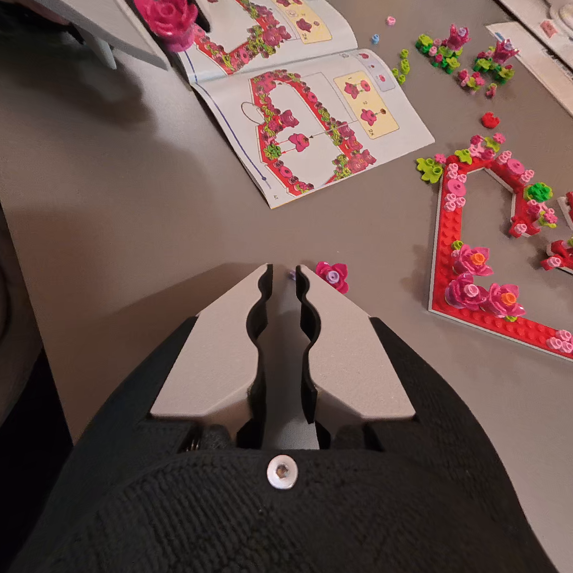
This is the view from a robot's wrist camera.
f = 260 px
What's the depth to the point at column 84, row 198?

approximately 15.9 cm

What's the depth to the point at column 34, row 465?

approximately 20.2 cm

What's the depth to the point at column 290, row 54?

approximately 23.0 cm

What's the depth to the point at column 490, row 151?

approximately 21.5 cm

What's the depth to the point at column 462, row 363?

approximately 16.6 cm

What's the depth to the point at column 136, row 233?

approximately 15.7 cm

